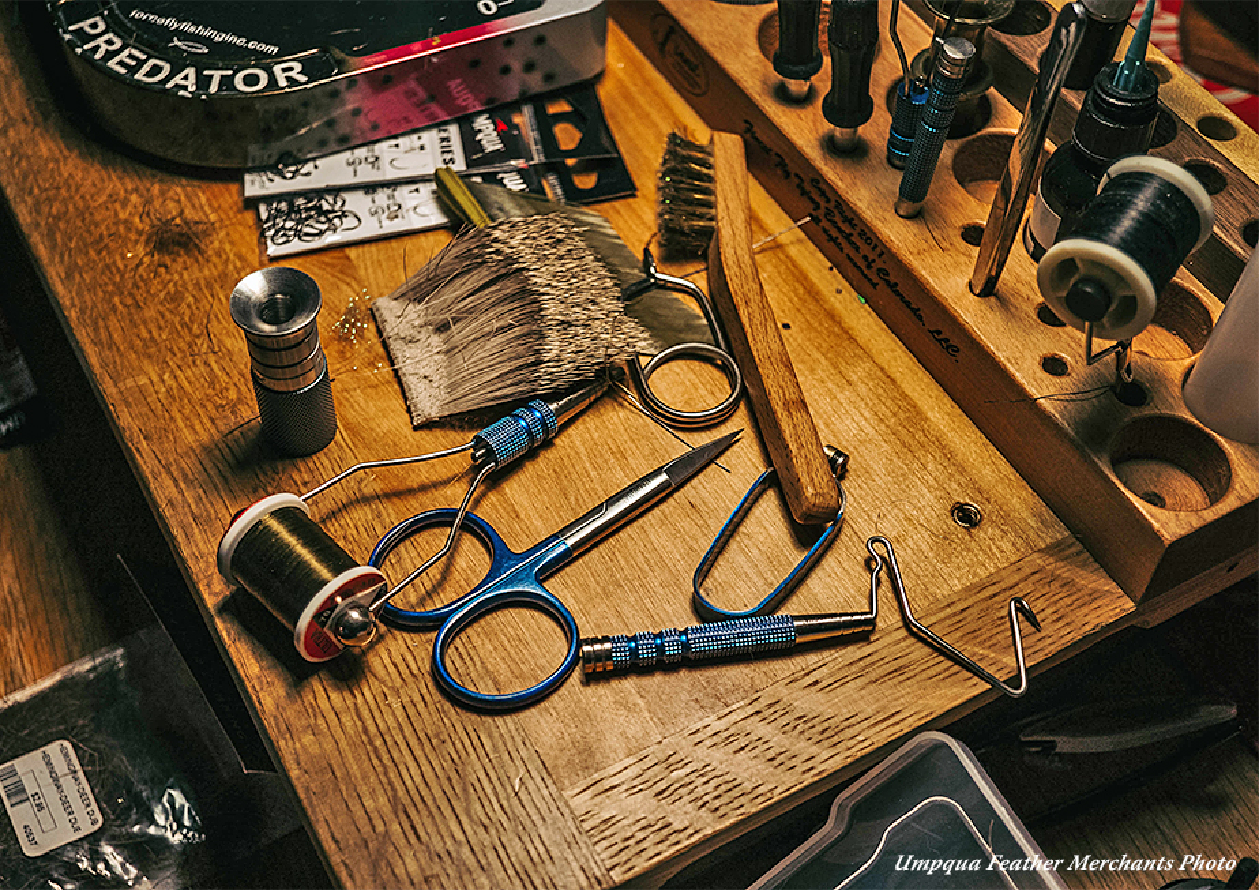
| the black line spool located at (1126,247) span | 5 cm |
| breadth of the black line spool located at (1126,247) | 3 cm |
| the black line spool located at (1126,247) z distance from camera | 41 cm |
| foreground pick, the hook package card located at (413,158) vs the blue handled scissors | the blue handled scissors |
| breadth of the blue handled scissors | 5 cm |
